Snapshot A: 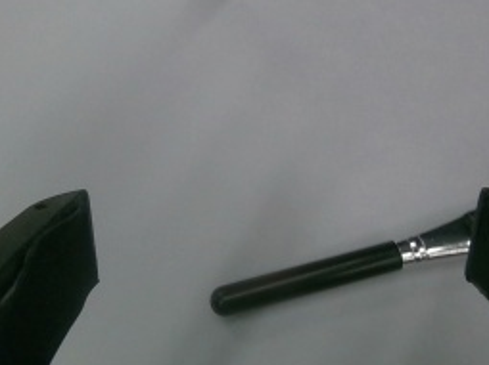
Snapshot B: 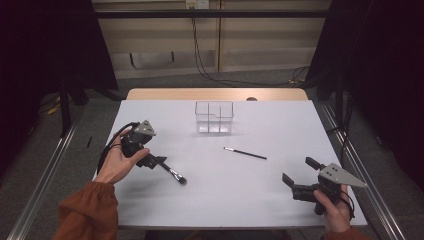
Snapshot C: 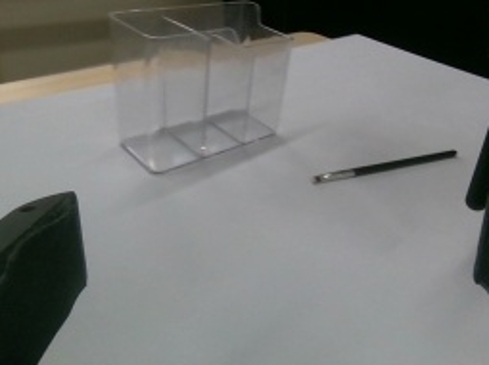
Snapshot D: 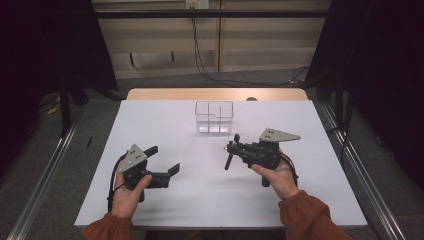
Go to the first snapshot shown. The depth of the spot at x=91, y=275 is 0.092 meters.
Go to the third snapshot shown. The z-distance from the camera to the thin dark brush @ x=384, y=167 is 0.335 meters.
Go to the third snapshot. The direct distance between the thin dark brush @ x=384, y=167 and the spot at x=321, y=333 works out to 0.172 meters.
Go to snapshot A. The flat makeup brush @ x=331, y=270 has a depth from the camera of 0.160 meters.
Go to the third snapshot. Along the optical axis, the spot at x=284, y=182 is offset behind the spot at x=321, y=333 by 0.103 meters.
